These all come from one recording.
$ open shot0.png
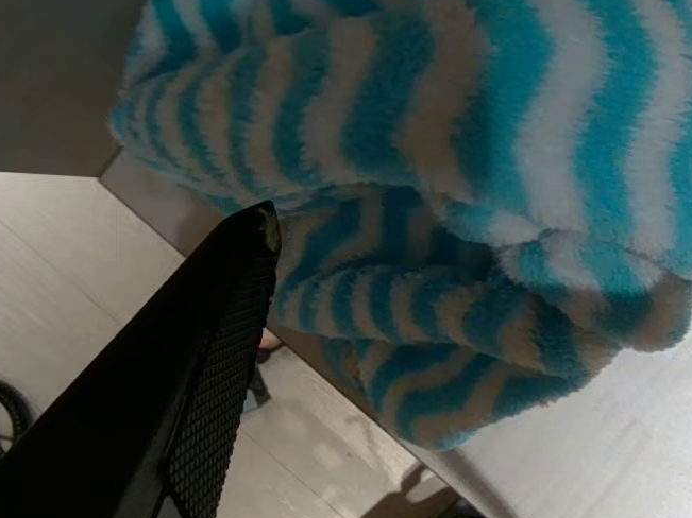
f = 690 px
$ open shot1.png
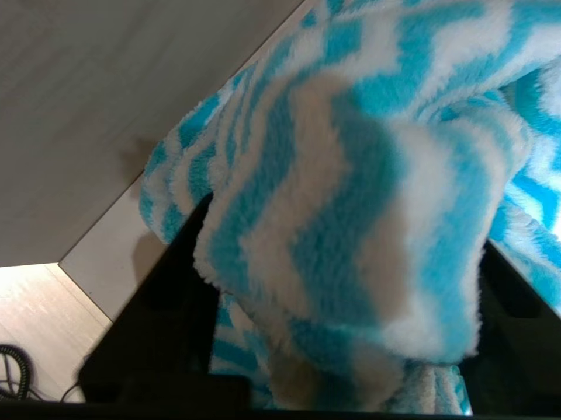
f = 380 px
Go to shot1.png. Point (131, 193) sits 220 mm from the camera.
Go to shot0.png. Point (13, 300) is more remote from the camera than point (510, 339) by 1018 mm.
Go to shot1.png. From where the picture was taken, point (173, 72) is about 180 mm away.
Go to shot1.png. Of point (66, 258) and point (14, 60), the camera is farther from point (66, 258).
